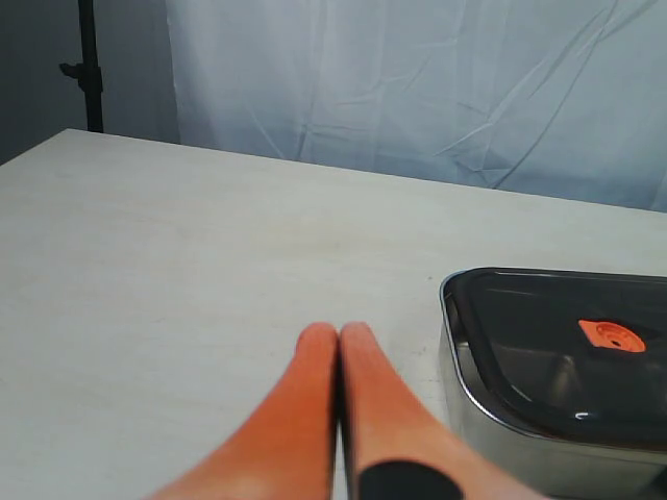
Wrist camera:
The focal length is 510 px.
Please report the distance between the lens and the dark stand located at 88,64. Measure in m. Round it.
0.72m or so.
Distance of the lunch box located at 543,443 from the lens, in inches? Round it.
Depth: 11in.
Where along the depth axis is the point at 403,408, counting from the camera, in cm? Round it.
8cm from the camera.
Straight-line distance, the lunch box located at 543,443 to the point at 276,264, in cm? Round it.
Roughly 28cm in a straight line.
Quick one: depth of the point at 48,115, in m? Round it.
It's 0.81m away.
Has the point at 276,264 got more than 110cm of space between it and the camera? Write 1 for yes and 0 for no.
0
